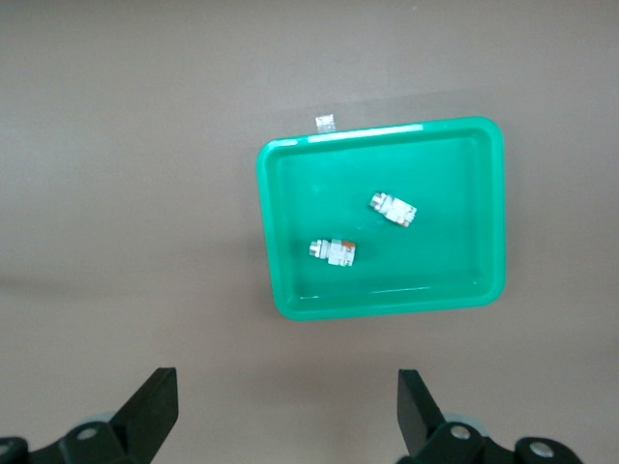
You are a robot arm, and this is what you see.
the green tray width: 33.6 cm
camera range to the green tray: 54.8 cm
